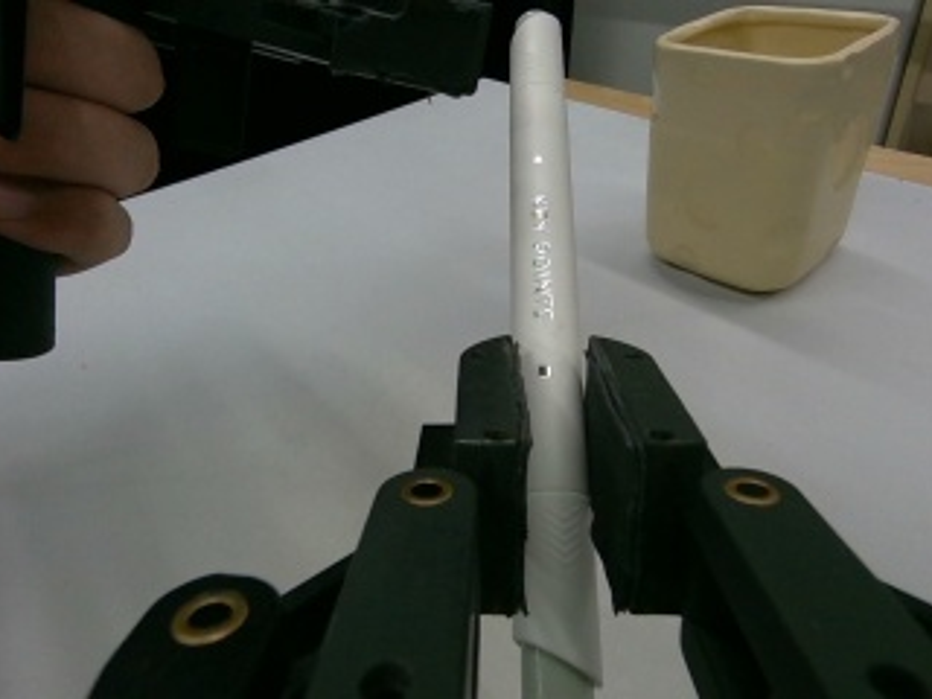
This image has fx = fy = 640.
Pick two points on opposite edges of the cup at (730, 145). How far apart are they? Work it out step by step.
Physical size ≈ 9.4 cm
Edge pixels: (649, 140), (864, 155)
Size in the image = √((864 - 649)² + (155 - 140)²) = 216 px
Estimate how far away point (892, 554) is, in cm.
19.3
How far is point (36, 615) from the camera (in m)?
0.206
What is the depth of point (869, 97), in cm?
26.0
